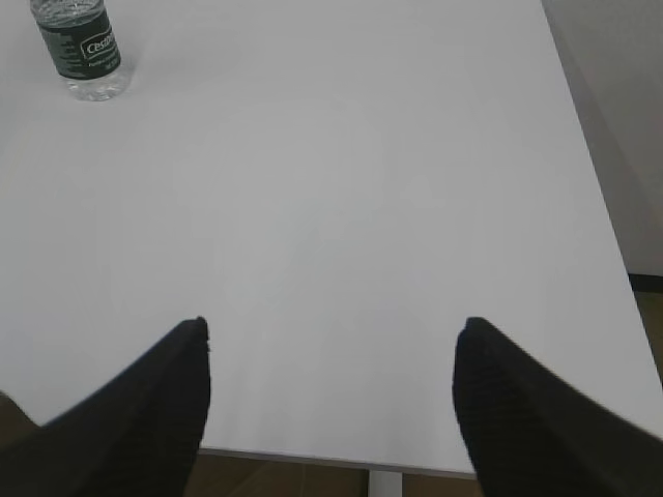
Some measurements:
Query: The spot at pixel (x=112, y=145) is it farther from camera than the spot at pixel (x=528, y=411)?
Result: yes
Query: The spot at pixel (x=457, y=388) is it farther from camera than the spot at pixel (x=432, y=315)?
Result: no
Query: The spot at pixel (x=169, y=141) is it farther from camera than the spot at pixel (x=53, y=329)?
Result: yes
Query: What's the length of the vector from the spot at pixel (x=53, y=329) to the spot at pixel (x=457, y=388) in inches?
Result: ~12.6 inches
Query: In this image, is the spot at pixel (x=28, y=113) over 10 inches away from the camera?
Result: yes
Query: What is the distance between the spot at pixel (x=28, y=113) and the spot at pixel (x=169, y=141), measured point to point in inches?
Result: ~5.5 inches
